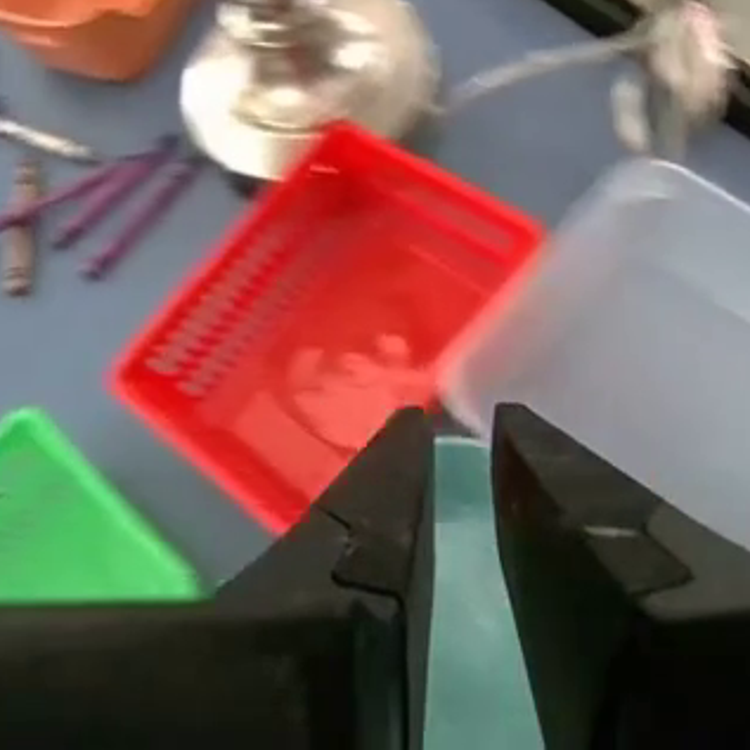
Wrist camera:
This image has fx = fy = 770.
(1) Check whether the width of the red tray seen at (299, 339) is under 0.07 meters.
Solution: No.
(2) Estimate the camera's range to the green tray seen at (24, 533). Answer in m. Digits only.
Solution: 0.339
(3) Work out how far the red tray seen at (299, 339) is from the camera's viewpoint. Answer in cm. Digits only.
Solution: 35.7
